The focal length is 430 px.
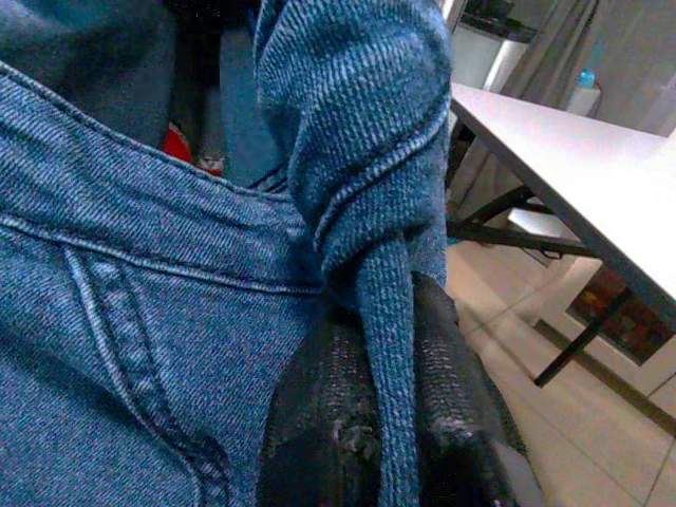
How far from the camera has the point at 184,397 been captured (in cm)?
9.0

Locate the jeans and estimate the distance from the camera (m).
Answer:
(358, 158), 0.069 m

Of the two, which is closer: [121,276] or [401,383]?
[401,383]

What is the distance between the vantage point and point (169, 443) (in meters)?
0.090

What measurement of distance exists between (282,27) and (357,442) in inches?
2.67

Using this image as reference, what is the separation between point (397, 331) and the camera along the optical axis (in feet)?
0.211

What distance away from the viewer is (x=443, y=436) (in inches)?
2.19

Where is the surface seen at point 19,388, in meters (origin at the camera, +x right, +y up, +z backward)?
(-0.071, -0.031, -0.096)

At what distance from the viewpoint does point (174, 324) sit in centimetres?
9.6

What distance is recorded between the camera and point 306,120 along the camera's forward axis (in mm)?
73

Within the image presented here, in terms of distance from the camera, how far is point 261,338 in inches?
3.94

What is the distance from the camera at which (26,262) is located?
9.0 cm

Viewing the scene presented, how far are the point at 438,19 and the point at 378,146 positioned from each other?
0.096ft

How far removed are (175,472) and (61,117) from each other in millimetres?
83

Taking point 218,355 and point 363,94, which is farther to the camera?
point 218,355

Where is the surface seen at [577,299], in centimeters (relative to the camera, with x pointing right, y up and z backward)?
(59.5, -12.7, -106.1)

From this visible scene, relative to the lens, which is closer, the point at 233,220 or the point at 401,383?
the point at 401,383
